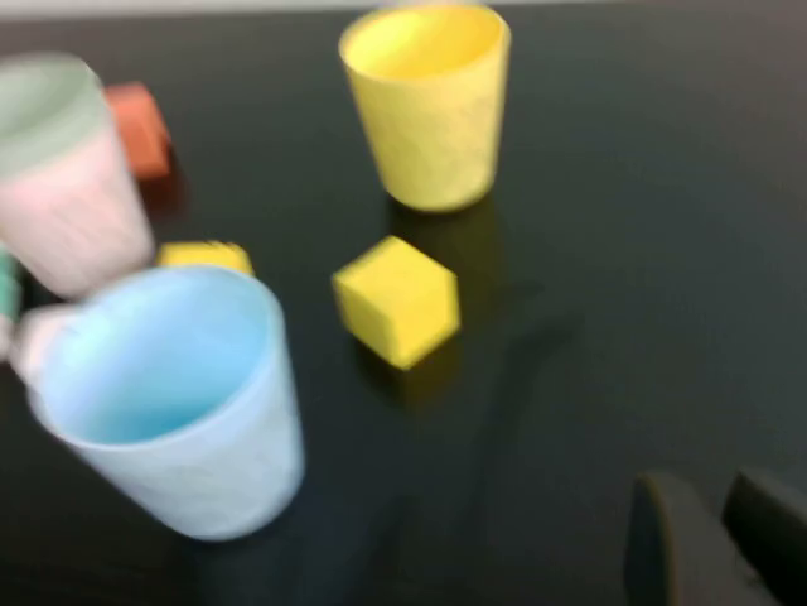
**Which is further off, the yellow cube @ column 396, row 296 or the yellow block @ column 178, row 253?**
The yellow block

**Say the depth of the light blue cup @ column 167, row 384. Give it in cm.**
~28.1 centimetres

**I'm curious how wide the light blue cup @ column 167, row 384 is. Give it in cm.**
~9.6 centimetres

